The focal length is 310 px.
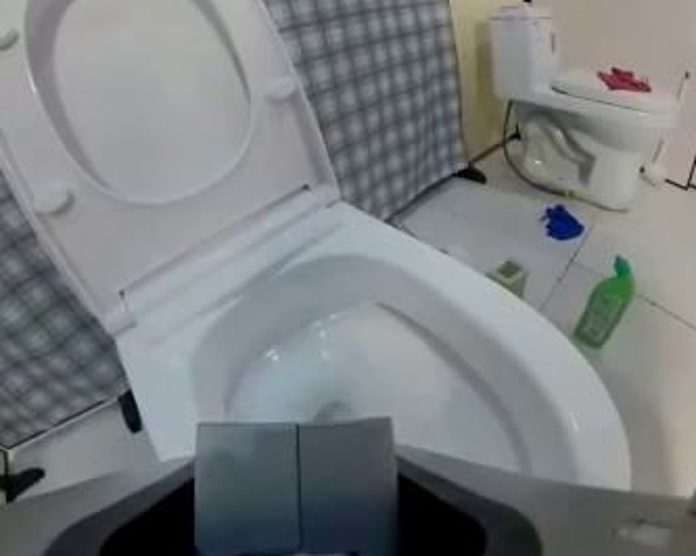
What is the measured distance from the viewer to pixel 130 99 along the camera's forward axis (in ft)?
0.950

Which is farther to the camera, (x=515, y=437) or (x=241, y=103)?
(x=241, y=103)

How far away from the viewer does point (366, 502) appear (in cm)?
7.3

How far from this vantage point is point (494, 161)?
1404 millimetres

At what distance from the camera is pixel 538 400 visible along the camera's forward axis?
231 mm

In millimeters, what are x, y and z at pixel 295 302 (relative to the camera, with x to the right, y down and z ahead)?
(-68, 32, 411)

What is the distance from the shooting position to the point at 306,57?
2.084 feet

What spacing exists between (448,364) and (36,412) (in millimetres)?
978

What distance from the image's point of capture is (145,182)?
33.0 cm

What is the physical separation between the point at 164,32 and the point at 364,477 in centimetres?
46.8

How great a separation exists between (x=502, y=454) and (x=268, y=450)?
333 mm

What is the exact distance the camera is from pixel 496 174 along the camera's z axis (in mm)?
1318

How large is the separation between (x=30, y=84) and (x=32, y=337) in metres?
0.582

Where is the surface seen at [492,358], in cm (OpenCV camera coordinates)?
(13.3, 7.2, 28.2)

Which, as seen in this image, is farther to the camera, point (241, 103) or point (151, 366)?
point (241, 103)

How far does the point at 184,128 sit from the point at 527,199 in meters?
1.212

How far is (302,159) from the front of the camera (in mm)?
422

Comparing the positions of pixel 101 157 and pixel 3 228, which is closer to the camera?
pixel 101 157

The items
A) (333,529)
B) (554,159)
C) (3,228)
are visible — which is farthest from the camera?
(554,159)

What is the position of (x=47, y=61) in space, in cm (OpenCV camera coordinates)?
(-30.9, -24.5, 20.2)

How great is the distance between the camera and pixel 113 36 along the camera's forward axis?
0.250 metres

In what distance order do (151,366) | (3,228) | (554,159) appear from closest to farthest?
(151,366), (3,228), (554,159)

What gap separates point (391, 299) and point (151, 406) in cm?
29.8
